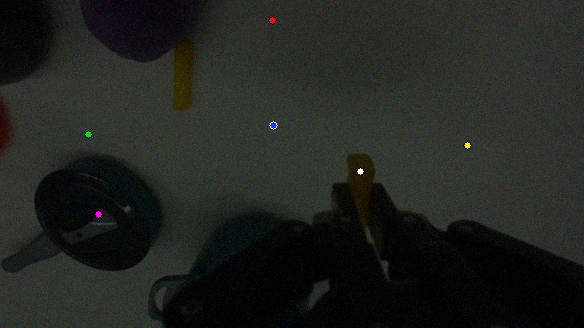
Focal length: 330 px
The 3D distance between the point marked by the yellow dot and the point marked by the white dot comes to 143 millimetres.
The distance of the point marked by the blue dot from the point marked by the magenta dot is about 175 millimetres.
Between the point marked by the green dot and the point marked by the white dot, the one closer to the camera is the point marked by the white dot.
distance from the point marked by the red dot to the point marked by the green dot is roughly 193 millimetres
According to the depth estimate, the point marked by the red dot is 234 millimetres from the camera.
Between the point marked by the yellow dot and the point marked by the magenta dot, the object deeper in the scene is the point marked by the magenta dot.
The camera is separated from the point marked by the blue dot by 270 millimetres.
